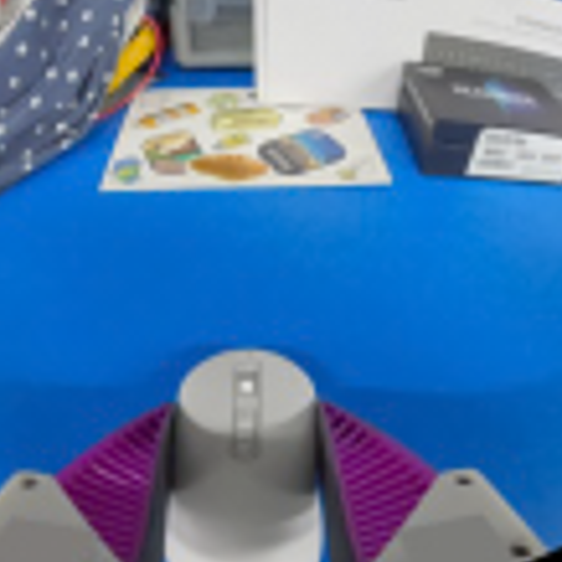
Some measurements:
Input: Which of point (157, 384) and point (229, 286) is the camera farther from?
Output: Point (229, 286).
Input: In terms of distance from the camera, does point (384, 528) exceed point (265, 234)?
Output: Nope.
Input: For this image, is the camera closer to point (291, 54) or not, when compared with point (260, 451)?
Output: Nope.
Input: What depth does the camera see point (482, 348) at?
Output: 9 inches.
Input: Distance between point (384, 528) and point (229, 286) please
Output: 7 inches.
